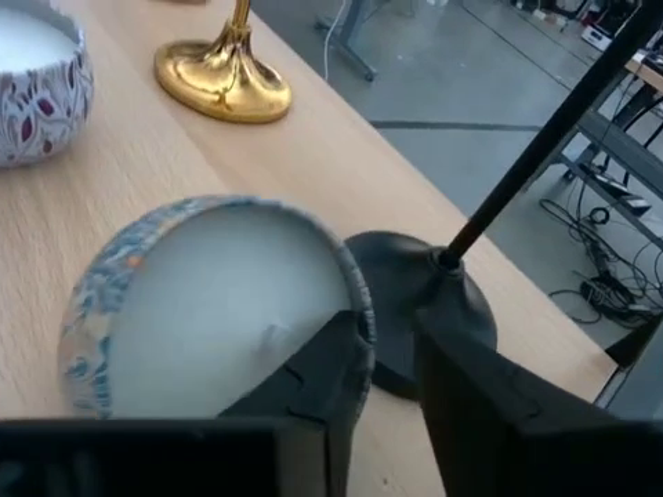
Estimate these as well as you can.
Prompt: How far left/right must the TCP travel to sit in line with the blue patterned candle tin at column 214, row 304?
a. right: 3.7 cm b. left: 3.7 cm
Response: b.

